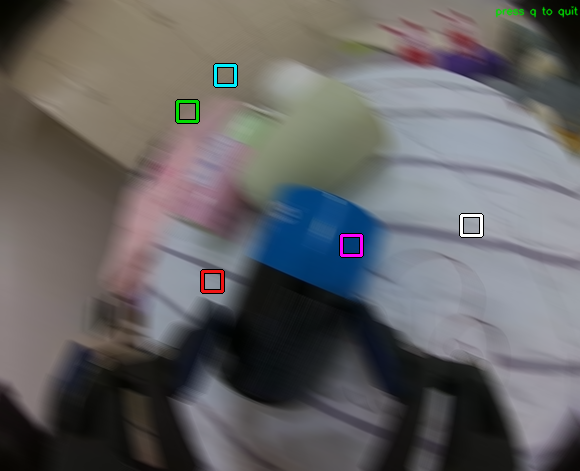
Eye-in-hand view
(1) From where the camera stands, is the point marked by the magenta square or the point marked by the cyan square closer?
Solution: point marked by the magenta square
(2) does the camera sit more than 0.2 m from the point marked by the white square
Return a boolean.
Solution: False
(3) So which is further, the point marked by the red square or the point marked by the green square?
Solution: point marked by the green square
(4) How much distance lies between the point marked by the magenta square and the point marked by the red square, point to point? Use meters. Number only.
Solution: 0.154
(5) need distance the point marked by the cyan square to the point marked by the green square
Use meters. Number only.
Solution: 0.414
